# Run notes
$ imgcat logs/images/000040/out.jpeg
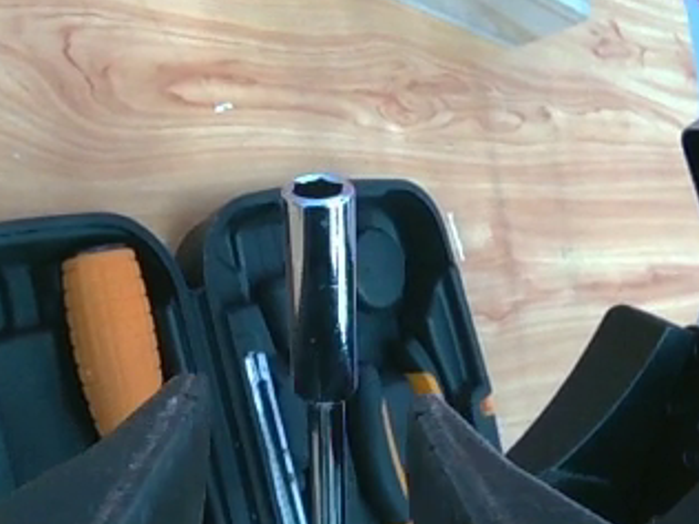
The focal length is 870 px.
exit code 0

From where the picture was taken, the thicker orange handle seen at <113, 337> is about 0.26 m away.
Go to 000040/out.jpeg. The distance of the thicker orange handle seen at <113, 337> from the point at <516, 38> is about 0.34 m.
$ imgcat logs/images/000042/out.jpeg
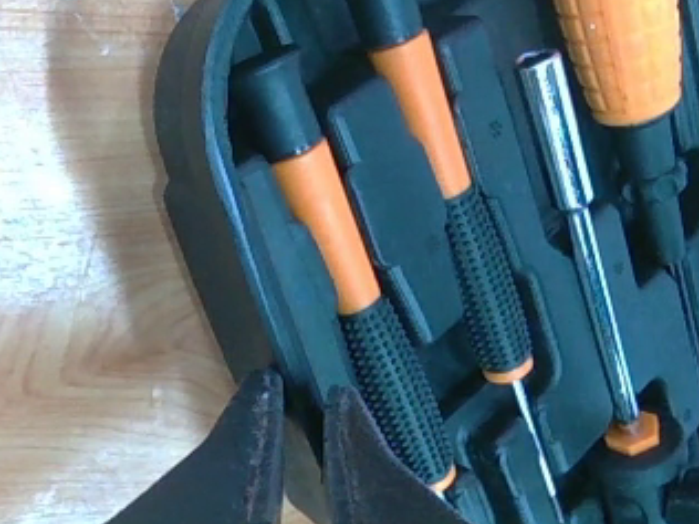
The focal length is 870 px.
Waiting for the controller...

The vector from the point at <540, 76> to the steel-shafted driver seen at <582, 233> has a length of 0.04 m.
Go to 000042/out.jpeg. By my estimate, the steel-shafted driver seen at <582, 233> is 0.19 m from the camera.
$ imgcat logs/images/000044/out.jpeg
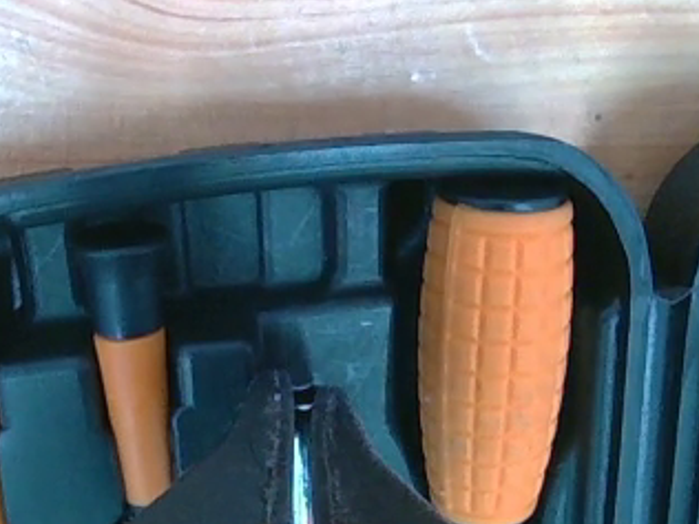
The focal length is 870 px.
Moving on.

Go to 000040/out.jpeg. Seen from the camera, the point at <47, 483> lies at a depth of 0.09 m.
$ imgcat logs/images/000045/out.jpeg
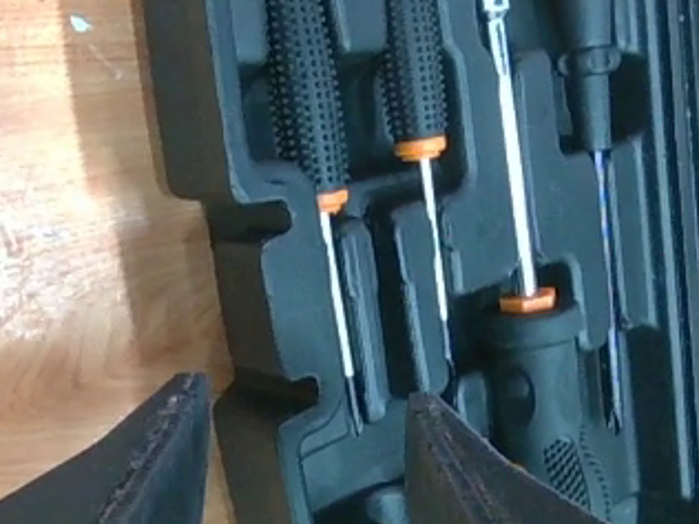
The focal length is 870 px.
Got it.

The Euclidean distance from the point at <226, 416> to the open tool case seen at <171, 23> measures 0.08 m.
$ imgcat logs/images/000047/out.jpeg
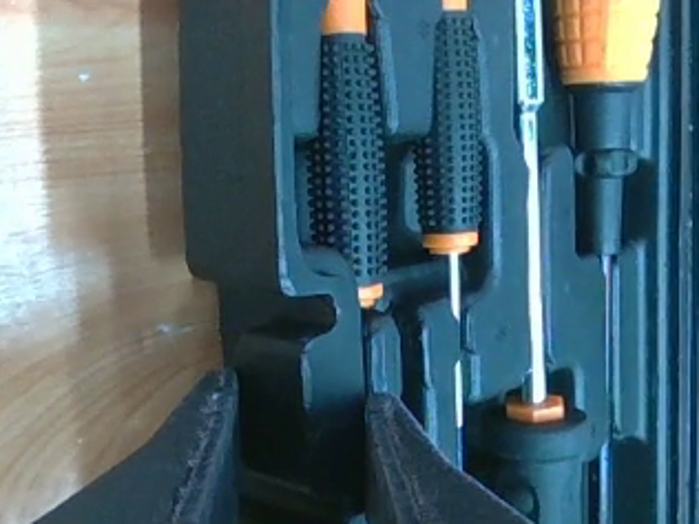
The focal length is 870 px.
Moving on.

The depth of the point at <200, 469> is 0.10 m.
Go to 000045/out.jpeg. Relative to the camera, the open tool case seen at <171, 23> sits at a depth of 0.15 m.
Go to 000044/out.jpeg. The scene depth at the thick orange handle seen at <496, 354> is 0.14 m.
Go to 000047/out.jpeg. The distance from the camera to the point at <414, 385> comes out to 0.17 m.
